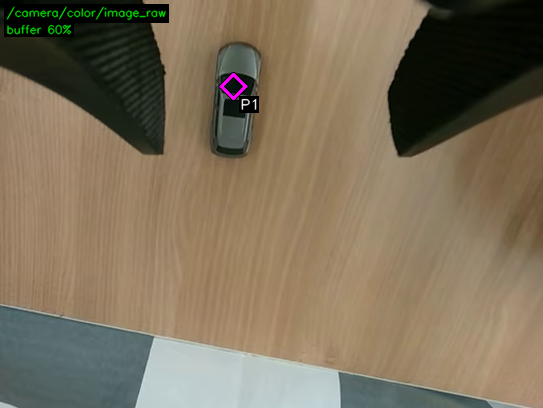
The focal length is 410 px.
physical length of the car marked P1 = 66 mm.
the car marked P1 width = 25 mm.
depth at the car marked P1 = 243 mm.
